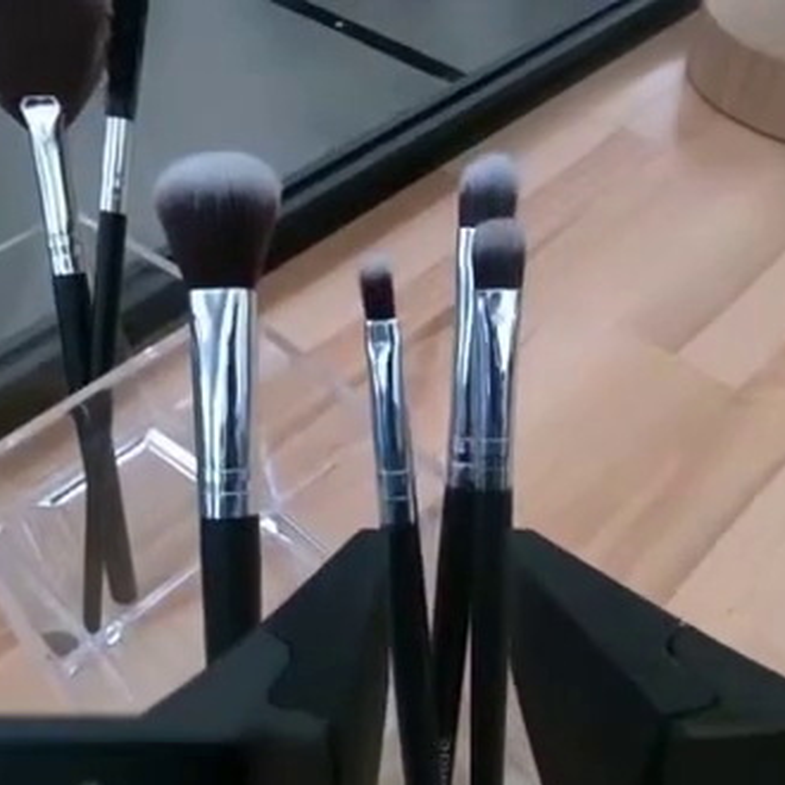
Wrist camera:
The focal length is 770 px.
**Question:** Compared with the silver ferrule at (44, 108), does the dark bristle tuft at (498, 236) need the focus ring turned more toward infinity?
**Answer:** no

**Question:** If the silver ferrule gets towed away from the middle of the image, which side goes first, left or right?
**Answer:** left

**Question:** Scanning the image column by column from left to right, which do you reach first, the silver ferrule or the dark bristle tuft?
**Answer:** the silver ferrule

**Question:** A horizontal line sweeps down the photo from the top edge. Which of the silver ferrule or the dark bristle tuft does it touch first?
**Answer:** the silver ferrule

**Question:** If the camera faces along -z, as in OpenGL, which would have the smaller z coordinate, the silver ferrule or the dark bristle tuft?
**Answer:** the silver ferrule

**Question:** Discarding the one that sits lower in the picture, which of the dark bristle tuft or the silver ferrule is kept?
**Answer:** the silver ferrule

